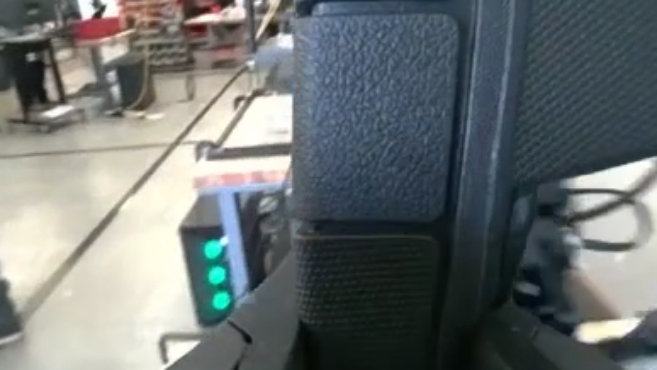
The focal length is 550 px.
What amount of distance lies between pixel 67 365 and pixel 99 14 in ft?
13.222

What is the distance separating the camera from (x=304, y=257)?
0.249 ft

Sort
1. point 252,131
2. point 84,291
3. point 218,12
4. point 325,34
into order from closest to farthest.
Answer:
point 325,34 < point 252,131 < point 84,291 < point 218,12

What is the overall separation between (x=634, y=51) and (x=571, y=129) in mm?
13

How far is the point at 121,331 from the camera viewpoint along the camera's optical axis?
2398mm

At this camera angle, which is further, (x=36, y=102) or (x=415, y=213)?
(x=36, y=102)

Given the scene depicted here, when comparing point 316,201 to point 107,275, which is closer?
point 316,201

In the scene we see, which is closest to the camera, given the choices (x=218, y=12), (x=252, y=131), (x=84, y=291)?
(x=252, y=131)

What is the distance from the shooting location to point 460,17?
0.069m

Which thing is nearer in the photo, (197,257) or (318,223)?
(318,223)

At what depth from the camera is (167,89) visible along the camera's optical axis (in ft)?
18.449

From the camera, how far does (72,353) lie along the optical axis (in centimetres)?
228.5

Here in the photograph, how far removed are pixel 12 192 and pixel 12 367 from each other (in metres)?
2.250

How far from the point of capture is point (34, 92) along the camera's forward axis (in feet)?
17.760

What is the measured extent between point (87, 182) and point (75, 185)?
0.088 meters

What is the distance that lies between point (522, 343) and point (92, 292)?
2.950m

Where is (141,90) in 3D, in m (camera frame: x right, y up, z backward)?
(-1.892, 0.955, -5.557)

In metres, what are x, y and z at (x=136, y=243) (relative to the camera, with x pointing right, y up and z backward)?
(-1.111, -0.338, -3.175)

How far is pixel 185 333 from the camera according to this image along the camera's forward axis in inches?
92.60

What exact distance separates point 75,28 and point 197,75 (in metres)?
1.223

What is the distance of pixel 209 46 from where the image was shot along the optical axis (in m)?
5.524

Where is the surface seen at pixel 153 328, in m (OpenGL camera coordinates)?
(-0.768, -0.629, -2.406)

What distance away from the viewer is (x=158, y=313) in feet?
8.253
